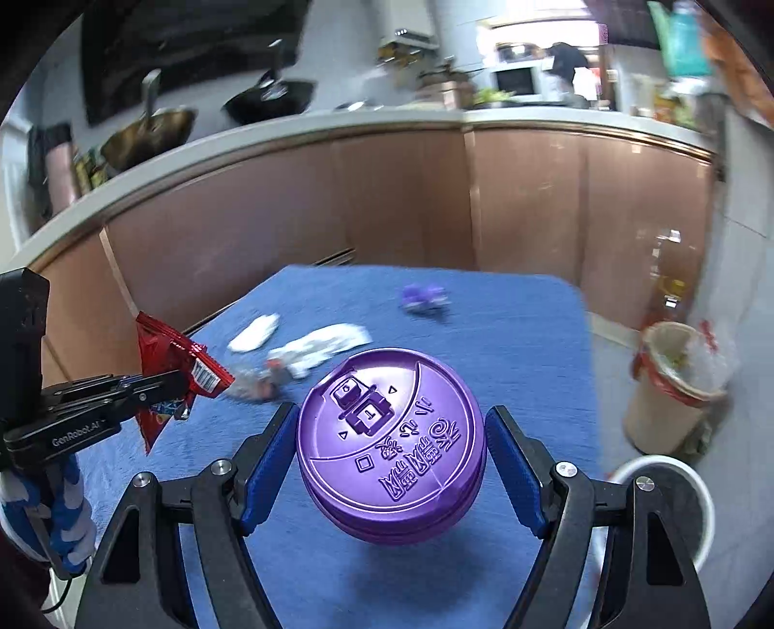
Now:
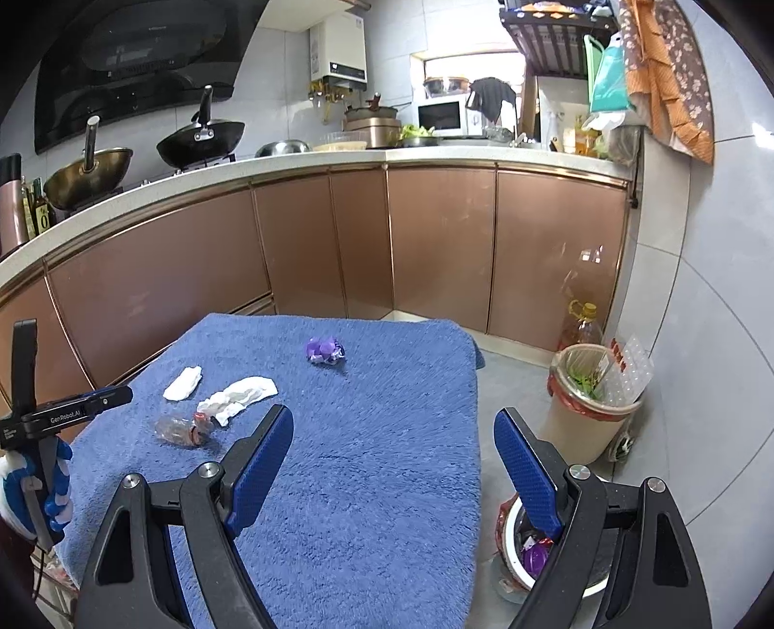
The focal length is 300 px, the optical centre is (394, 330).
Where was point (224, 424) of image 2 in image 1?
[301, 375]
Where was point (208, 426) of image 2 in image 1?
[283, 375]
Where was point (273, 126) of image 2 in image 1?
[342, 93]
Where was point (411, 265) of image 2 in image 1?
[496, 230]
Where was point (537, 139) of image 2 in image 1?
[615, 109]
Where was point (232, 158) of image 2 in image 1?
[306, 115]
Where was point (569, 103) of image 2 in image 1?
[644, 73]
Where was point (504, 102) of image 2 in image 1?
[579, 69]
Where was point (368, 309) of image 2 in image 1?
hidden
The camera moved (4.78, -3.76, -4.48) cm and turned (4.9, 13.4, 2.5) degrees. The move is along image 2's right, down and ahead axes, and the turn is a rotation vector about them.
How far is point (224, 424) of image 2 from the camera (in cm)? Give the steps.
In image 1: (301, 375)
Lens distortion: too large to triangulate
Depth ≈ 31.8 cm
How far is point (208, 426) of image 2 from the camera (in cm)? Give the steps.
In image 1: (283, 375)
Lens distortion: too large to triangulate
Depth ≈ 28.9 cm
